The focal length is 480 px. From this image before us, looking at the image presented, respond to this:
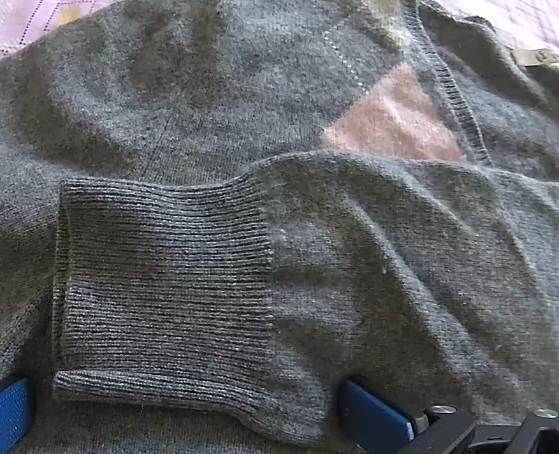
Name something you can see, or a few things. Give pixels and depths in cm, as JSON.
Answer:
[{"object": "grey knit sweater", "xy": [78, 152], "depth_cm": 15.2}]

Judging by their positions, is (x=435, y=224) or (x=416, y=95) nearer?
(x=435, y=224)

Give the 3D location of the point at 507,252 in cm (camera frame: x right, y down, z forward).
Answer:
(8.1, 0.7, 15.5)

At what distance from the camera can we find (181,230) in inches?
5.37

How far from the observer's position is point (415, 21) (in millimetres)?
206

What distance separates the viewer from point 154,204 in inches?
5.44

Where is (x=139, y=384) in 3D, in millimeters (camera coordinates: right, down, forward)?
(-38, 44, 123)

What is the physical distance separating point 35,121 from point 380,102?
13.2 cm

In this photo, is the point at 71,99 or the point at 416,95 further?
the point at 416,95

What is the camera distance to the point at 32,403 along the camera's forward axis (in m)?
0.12

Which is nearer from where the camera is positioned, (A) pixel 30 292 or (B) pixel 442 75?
(A) pixel 30 292

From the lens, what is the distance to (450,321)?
142 millimetres

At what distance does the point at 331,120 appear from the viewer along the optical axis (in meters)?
0.17

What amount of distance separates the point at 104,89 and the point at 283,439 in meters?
0.14

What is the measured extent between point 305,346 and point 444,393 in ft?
0.16

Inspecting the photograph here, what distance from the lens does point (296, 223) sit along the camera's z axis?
0.14 m

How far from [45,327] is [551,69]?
26.0 centimetres

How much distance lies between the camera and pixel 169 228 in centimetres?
13.6
